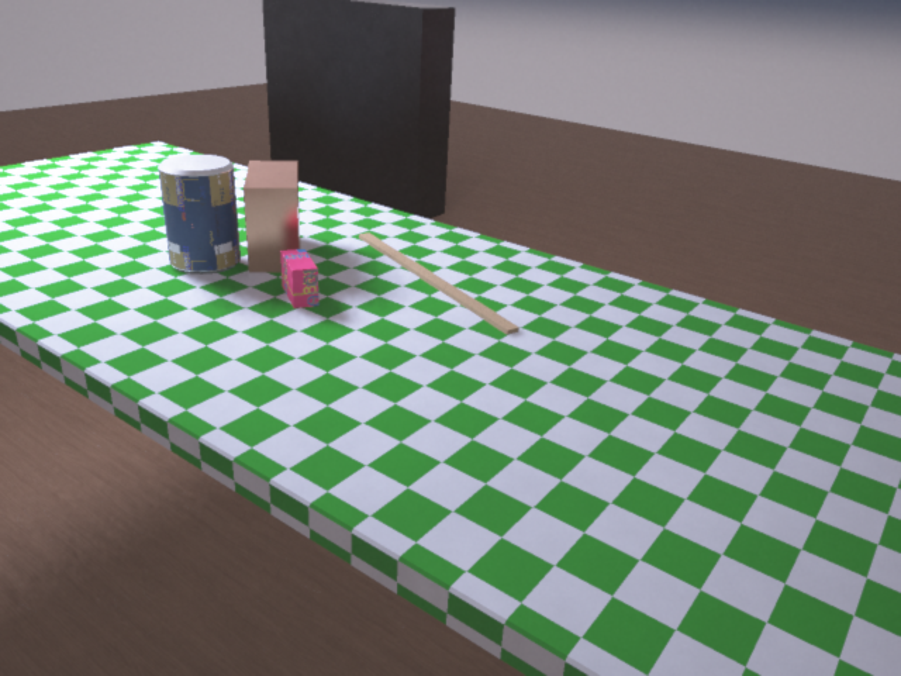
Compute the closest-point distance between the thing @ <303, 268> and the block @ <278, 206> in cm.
Approx. 4 cm

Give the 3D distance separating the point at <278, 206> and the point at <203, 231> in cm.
Approx. 8 cm

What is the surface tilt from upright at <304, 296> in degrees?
Approx. 0°

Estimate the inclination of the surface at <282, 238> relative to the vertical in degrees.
Approx. 0°

